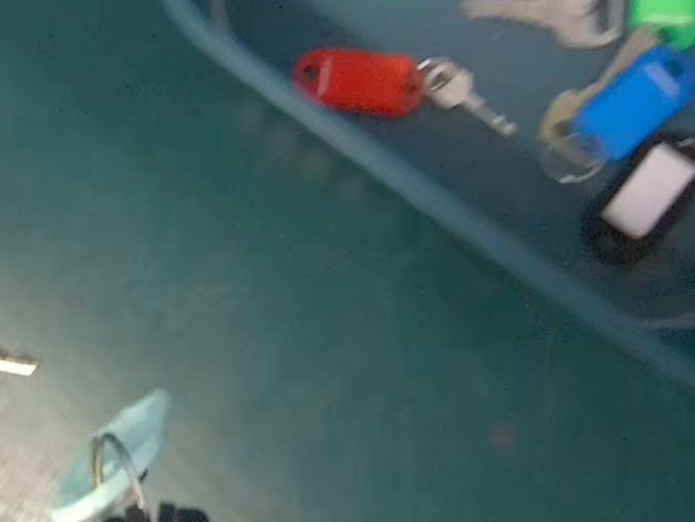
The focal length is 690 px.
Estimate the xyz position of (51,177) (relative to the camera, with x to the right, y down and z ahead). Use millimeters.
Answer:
(-124, -33, 270)

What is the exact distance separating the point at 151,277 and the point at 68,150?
0.06 m

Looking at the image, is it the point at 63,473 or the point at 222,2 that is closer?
the point at 63,473

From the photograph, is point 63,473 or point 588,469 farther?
point 588,469

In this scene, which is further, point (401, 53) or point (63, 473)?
point (401, 53)

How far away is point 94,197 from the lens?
272 mm

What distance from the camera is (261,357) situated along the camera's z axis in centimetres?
27.5

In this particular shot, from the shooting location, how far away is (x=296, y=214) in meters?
0.28

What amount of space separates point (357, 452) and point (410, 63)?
0.14 meters

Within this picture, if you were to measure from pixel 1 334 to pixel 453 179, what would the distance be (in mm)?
189

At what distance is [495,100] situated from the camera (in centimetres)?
29.4

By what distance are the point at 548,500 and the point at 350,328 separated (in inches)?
3.27

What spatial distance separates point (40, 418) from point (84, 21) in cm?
16.0

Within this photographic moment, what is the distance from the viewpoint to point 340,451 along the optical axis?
0.28 meters

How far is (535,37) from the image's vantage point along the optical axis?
0.978ft

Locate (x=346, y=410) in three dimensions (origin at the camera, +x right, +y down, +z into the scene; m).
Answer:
(-0.004, 0.051, 0.277)

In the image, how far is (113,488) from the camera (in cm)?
8.6

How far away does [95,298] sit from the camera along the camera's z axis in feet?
0.88

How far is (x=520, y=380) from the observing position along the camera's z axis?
0.939 feet

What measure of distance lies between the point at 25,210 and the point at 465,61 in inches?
7.38

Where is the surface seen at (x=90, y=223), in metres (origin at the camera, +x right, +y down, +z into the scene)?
(-0.105, -0.014, 0.270)
